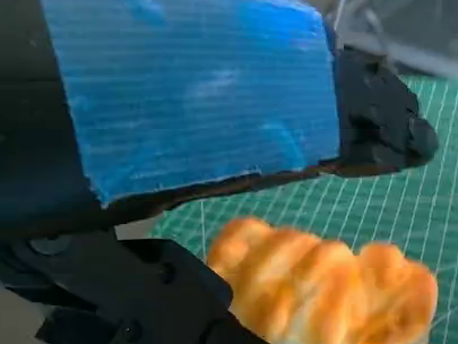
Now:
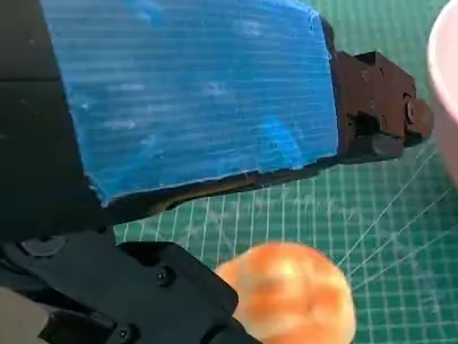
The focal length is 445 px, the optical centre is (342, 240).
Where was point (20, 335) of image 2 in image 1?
out of view
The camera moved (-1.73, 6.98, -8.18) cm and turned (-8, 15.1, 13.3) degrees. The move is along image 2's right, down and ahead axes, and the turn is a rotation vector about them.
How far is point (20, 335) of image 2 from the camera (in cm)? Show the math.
In image 1: out of view, so can't triangulate
Depth ≈ 22.7 cm
